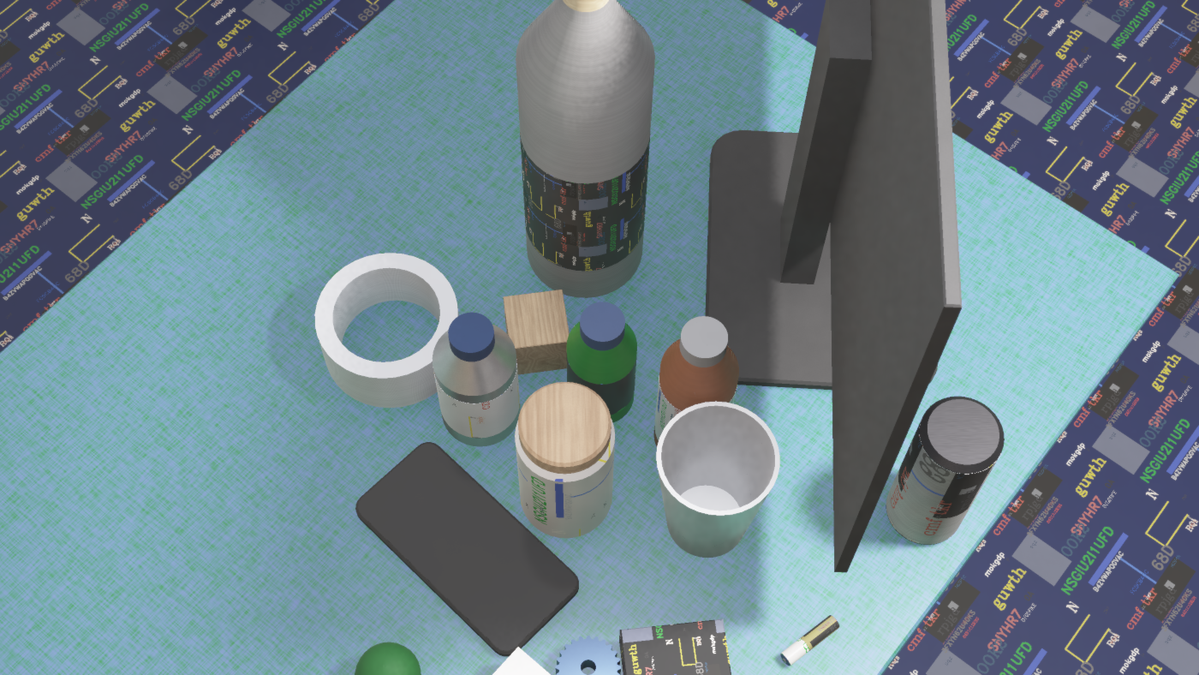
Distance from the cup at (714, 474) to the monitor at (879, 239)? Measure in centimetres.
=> about 27.1 centimetres
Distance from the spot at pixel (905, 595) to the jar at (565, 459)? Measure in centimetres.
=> about 26.7 centimetres
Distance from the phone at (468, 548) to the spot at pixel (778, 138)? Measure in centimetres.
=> about 40.9 centimetres
